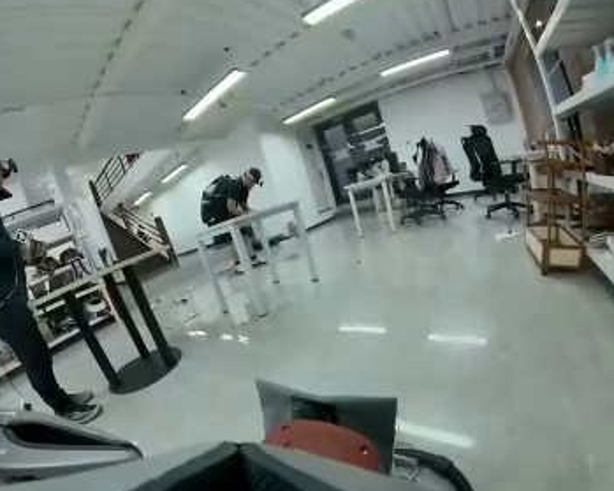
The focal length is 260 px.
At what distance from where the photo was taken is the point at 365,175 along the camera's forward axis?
4108mm

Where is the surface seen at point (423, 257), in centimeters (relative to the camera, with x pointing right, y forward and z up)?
(106.1, 244.8, -8.3)

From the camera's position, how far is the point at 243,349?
149.7cm

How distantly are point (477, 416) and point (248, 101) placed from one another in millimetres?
5412

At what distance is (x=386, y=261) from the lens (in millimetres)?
2601

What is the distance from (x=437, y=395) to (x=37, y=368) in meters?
1.89

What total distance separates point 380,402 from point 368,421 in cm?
3.8

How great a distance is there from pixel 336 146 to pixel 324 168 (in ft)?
1.81

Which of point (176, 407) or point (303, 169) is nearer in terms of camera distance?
point (176, 407)

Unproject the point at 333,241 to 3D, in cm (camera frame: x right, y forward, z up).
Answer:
(41.4, 429.4, 5.9)

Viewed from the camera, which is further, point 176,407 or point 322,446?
point 176,407

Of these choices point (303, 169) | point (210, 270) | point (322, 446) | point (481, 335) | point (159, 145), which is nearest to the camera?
point (322, 446)

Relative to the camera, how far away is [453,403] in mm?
789

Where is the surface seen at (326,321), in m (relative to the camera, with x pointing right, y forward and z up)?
(0.133, 1.646, -0.470)

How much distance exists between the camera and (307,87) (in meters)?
5.14

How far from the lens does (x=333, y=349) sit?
130.6cm

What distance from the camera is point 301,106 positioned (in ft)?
18.35

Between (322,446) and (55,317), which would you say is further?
(55,317)

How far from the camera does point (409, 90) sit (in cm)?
528.3

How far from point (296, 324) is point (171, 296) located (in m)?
2.60

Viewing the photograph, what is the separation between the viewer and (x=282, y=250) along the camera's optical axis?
4.69m

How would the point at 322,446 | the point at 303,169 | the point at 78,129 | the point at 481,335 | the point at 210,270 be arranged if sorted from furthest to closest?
the point at 303,169
the point at 78,129
the point at 210,270
the point at 481,335
the point at 322,446

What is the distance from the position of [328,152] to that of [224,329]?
541.5 centimetres
